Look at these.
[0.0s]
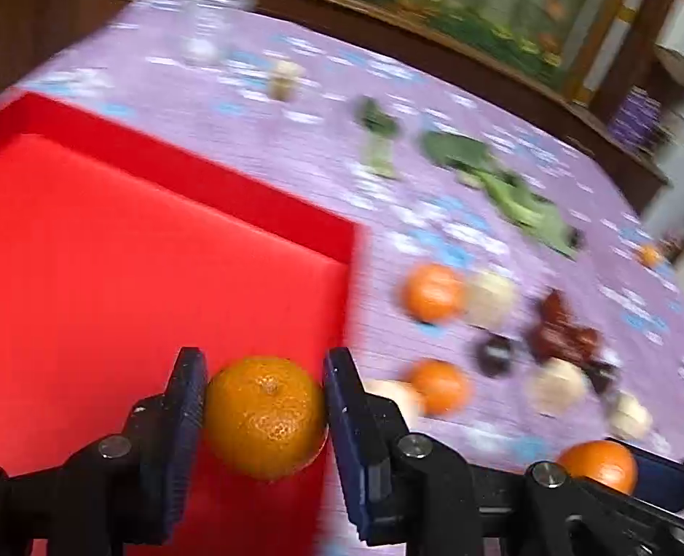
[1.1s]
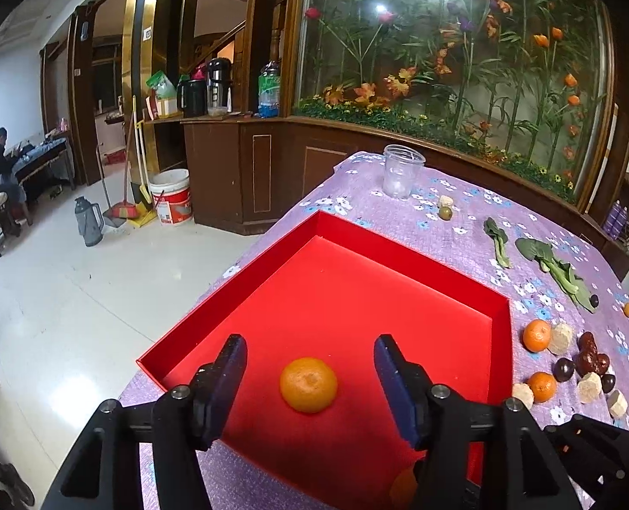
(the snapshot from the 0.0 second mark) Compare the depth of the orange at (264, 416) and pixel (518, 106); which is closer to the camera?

orange at (264, 416)

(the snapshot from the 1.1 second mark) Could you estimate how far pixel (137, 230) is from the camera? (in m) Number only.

1.614

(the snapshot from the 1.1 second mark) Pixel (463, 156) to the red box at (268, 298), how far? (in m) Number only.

1.273

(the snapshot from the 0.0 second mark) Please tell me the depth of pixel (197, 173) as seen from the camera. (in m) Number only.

0.244

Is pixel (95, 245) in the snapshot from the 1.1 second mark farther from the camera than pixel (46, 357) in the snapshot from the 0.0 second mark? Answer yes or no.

yes

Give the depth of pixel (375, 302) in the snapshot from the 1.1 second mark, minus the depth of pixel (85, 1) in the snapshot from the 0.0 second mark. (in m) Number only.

-0.755

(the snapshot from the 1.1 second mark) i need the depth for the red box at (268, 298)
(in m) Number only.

0.222

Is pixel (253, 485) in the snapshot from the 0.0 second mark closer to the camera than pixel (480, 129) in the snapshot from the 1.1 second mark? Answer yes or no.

yes

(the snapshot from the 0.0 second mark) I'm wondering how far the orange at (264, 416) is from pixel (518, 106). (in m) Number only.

1.566

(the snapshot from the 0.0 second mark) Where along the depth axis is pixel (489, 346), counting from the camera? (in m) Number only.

0.261

